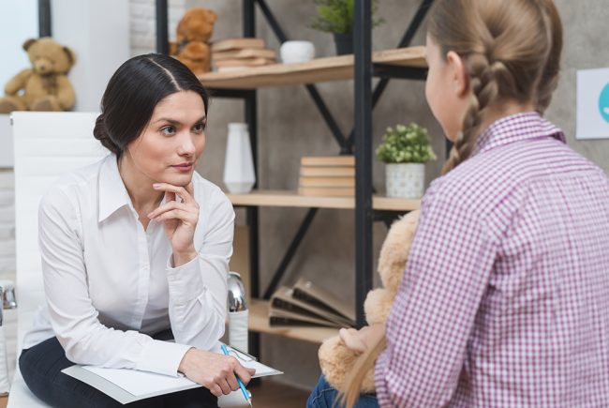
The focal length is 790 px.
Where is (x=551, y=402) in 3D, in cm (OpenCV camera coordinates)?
(27, 22, 87)

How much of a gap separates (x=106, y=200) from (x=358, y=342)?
73 centimetres

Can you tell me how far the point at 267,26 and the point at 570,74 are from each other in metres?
1.32

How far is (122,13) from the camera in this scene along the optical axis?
317 centimetres

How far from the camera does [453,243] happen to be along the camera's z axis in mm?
830

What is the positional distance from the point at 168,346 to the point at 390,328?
648 mm

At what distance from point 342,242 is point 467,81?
6.41 ft

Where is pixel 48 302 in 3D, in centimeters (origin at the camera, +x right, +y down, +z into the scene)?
(-50, 19, 153)

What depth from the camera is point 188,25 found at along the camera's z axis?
2.83 metres

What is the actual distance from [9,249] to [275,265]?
1009mm

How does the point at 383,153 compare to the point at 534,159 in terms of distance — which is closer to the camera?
the point at 534,159

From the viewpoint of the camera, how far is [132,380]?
135 centimetres

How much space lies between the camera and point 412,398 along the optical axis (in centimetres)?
86

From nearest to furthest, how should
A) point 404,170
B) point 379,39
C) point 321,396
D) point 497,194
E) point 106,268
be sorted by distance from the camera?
point 497,194, point 321,396, point 106,268, point 404,170, point 379,39

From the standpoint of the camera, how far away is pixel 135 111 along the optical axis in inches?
59.0

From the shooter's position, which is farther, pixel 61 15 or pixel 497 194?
pixel 61 15

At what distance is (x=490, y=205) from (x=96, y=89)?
2.54m

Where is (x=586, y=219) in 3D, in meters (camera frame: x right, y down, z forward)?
(0.31, 0.02, 0.87)

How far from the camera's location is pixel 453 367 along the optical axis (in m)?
0.84

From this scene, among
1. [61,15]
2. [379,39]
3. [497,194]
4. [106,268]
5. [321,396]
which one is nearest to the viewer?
[497,194]

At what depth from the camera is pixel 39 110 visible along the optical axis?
9.79 ft

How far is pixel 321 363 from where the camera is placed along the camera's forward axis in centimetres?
111

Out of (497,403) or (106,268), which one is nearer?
(497,403)
